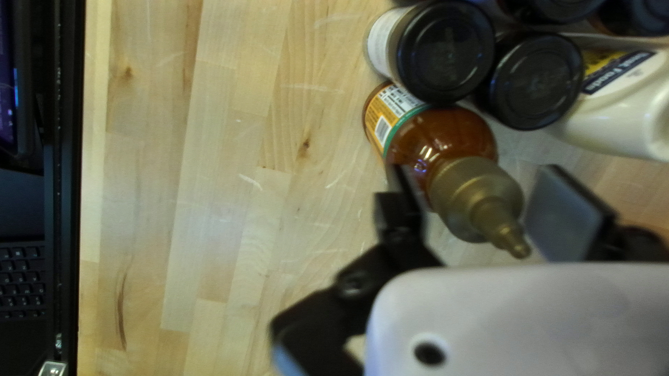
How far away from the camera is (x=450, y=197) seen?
14.4 cm

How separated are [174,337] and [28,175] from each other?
32.8 centimetres

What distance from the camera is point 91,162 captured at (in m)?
0.28

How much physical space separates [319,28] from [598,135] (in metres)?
0.18

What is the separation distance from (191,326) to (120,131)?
0.634 ft

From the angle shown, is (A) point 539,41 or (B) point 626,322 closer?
(B) point 626,322

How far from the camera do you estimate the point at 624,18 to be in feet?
0.53

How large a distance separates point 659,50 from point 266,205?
0.836ft

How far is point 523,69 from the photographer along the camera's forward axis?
16.6cm

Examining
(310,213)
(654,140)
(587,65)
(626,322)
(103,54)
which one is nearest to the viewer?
(626,322)

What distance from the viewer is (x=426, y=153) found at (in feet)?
0.55

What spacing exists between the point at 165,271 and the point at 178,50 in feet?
0.62

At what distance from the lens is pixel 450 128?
0.557 feet

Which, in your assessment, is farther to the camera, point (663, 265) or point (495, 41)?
point (495, 41)

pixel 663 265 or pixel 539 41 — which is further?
pixel 539 41

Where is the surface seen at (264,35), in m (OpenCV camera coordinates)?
(-0.043, -0.102, 0.252)

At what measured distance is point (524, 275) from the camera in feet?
0.29

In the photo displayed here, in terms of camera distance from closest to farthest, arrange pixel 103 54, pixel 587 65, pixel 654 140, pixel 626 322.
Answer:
pixel 626 322
pixel 654 140
pixel 587 65
pixel 103 54

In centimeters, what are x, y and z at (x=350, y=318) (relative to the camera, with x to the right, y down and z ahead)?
(0.7, 4.0, 10.7)

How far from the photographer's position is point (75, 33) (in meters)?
0.24

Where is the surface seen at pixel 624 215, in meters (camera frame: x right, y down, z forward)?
(0.266, 0.030, 0.327)

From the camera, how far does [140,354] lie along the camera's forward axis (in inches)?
14.15

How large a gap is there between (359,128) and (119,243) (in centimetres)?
22.4
